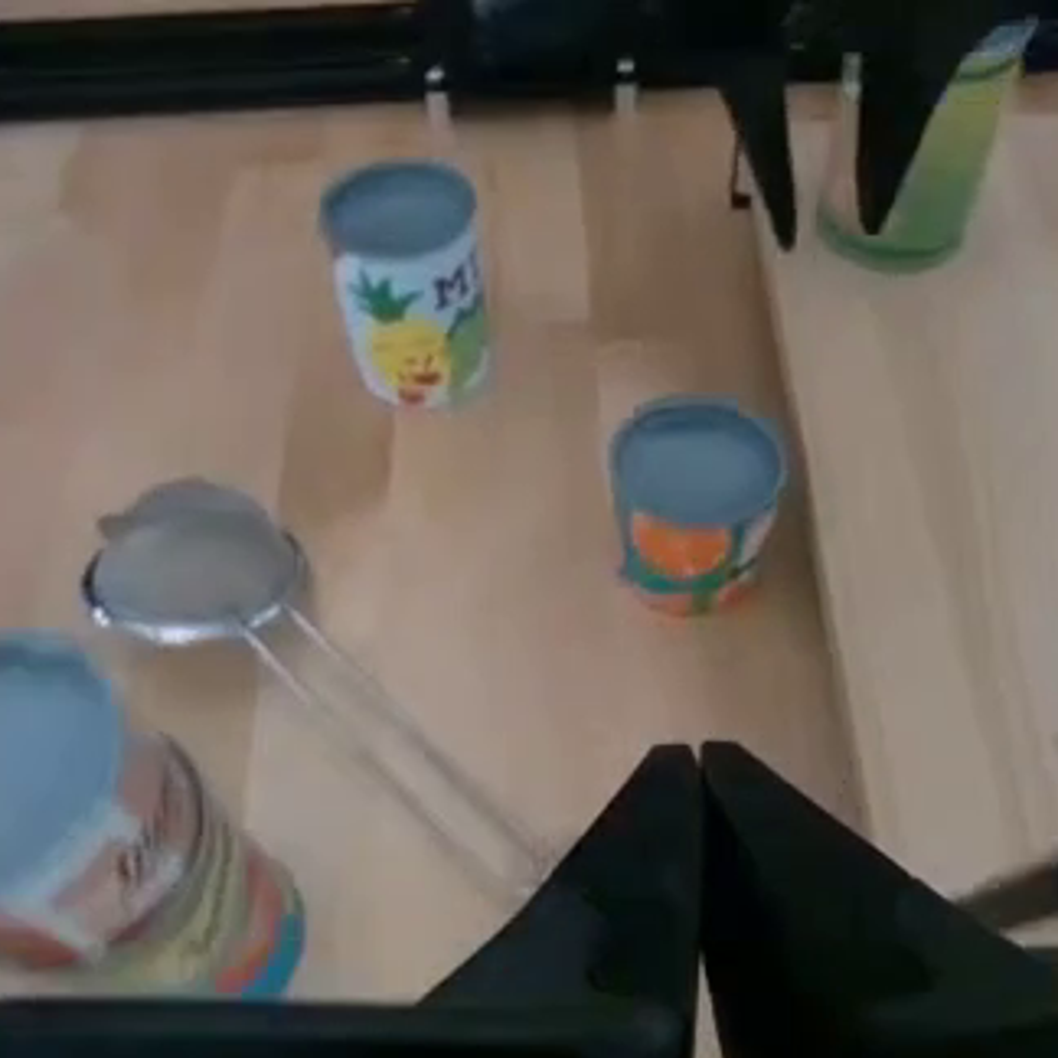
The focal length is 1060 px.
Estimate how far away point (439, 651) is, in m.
0.413
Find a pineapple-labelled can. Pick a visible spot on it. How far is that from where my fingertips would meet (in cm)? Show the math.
Where the fingertips would meet: pixel (689, 782), depth: about 11.0 cm
Pineapple-labelled can: pixel (396, 207), depth: about 43.0 cm
Forward = object depth - fingertip depth = 43.0 - 11.0 = 32.0 cm
Right of the fingertips: about -8.9 cm
Down from the fingertips: about -17.8 cm
Total distance = sqrt(forward^2 + right^2 + down^2) = sqrt(32.0^2 + (-8.9)^2 + (-17.8)^2) = 37.7 cm
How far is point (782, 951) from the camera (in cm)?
7.2
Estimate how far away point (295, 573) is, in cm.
42.2
